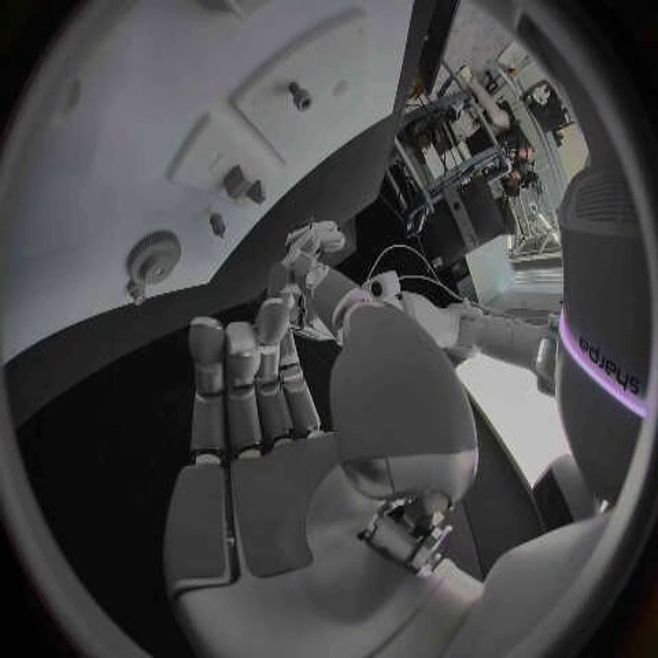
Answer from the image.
**Question:** Depth estimate for point (358, 269), please.
**Answer:** 282.7 centimetres.

**Question:** From this vantage point, how far off is point (448, 176)?
**Answer:** 76.2 centimetres.

**Question:** Estimate depth: point (263, 267).
**Answer:** 48.5 centimetres.

**Question:** Camera-to-point (246, 221) range?
**Answer:** 23.9 centimetres.

